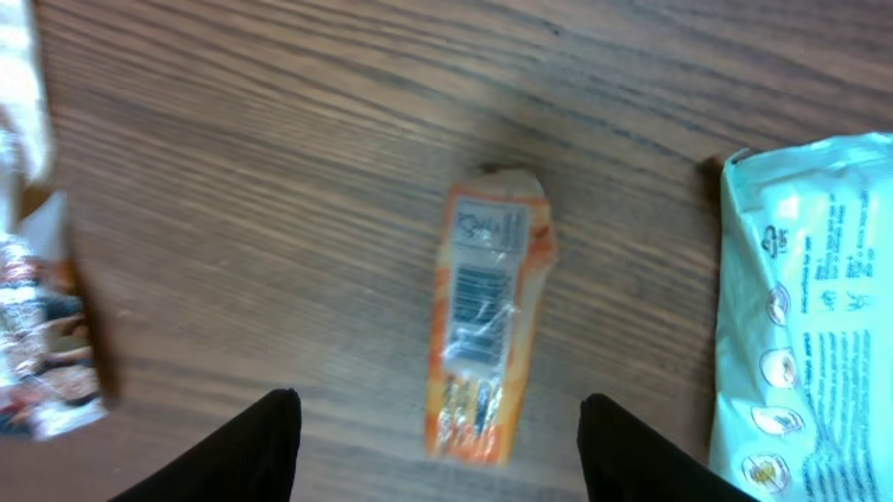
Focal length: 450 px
> Does the end effector have to travel left to line up with the orange pouch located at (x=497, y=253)?
nope
> What forward advance puts the fingertips level with the orange pouch?
approx. 1.0 in
> For the gripper to line up with the orange pouch, what vertical move in the tool frame is needed?
up by 1.0 in
